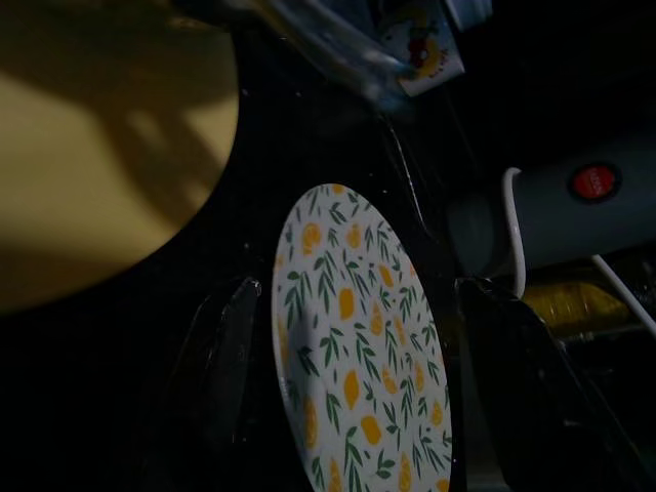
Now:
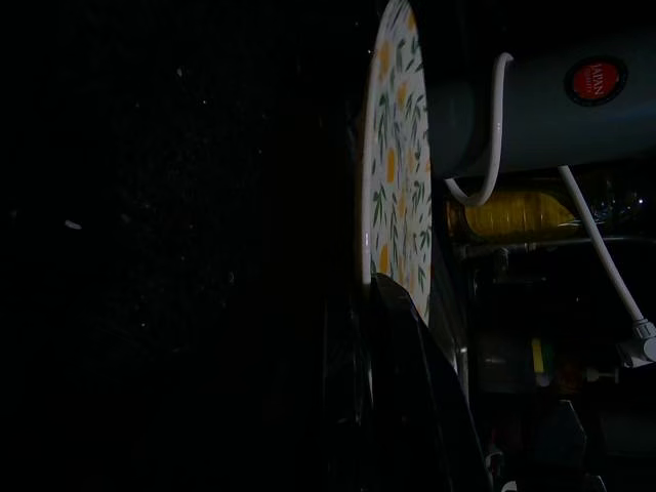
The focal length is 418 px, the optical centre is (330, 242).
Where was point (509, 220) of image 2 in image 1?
[555, 313]
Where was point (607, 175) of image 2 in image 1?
[642, 259]
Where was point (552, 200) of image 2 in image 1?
[595, 288]
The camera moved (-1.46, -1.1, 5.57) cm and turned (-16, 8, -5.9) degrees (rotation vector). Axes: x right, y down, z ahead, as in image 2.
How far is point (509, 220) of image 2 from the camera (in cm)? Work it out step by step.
Same point in image 1: (555, 313)
Lens distortion: small
Corrected for the turn = (555, 313) rotated by (16, -8, 5.9) degrees = (480, 213)
Parallax in x = 480 - 509 = -29 px
Pixels from centre = 480 - 330 = 150 px
Depth = (focal length × move right - pixels from centre × move ahead) / parallax = (418 × (-1.46) - 150 × 5.57) / (-29) = (-610.28 - 835.5) / (-29) = -1445.78 / (-29) = 49.9 cm
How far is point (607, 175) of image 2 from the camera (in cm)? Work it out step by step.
Same point in image 1: (642, 259)
Lens distortion: small
Corrected for the turn = (642, 259) rotated by (16, -8, 5.9) degrees = (566, 171)
Parallax in x = 566 - 607 = -41 px
Pixels from centre = 566 - 330 = 236 px
Depth = (focal length × move right - pixels from centre × move ahead) / parallax = (418 × (-1.46) - 236 × 5.57) / (-41) = (-610.28 - 1314.52) / (-41) = -1924.8 / (-41) = 46.9 cm
